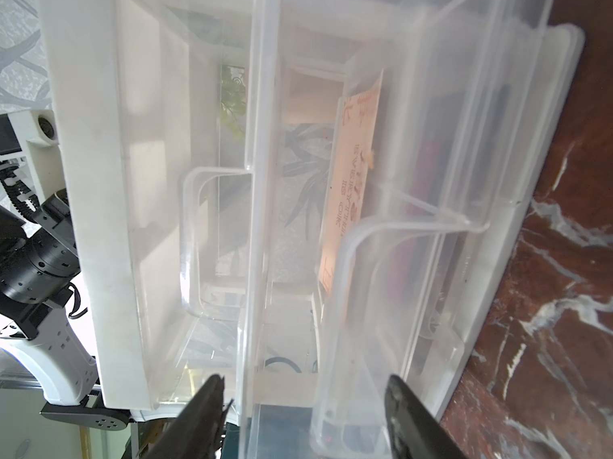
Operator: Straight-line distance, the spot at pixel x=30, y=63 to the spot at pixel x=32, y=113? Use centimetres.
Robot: Straight line: 64.6 cm.
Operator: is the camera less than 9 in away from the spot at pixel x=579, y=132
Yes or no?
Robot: Yes.
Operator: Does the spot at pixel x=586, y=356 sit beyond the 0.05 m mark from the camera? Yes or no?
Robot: Yes.
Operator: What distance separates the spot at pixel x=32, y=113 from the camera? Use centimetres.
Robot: Depth: 23.7 cm.
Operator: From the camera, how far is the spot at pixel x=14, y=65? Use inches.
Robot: The depth is 25.2 in.
